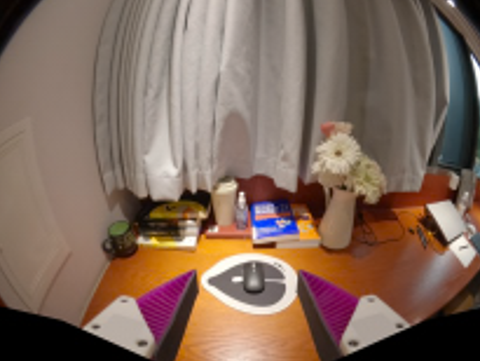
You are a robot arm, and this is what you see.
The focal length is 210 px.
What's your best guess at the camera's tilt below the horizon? approx. 25°
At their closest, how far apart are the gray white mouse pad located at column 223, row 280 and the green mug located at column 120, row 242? approx. 25.2 cm
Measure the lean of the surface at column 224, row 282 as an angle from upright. approx. 90°
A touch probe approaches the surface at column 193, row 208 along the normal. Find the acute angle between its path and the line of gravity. approx. 3°
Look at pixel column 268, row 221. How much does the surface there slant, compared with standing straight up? approx. 83°
